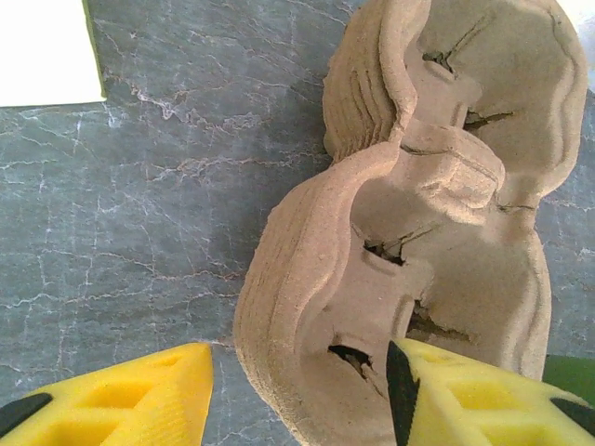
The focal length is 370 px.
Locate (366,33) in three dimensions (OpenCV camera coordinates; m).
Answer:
(0.028, -0.073, 0.140)

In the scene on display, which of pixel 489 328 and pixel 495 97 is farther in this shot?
pixel 495 97

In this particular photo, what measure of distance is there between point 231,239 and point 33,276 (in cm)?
8.7

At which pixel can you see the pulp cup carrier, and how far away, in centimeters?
(437, 232), 14.5 centimeters

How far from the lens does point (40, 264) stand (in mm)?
155

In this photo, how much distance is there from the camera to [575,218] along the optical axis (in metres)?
0.30

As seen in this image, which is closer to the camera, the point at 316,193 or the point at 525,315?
the point at 316,193

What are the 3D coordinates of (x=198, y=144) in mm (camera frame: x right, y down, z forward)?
(-48, -41, 187)

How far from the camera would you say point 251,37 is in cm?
20.6

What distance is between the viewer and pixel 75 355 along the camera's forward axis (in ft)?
0.51

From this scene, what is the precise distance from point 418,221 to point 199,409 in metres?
0.10

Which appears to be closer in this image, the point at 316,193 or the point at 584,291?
the point at 316,193

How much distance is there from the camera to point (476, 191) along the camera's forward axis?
13.3cm

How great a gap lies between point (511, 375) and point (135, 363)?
0.08 metres

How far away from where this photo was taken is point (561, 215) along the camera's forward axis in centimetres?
29.7

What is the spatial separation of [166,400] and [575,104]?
19.8 centimetres

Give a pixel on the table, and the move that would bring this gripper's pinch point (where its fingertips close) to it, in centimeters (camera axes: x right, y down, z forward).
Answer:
[139,204], offset (-7.4, -4.4, 7.9)

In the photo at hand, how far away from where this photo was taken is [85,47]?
0.418ft

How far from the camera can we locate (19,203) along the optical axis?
0.506ft
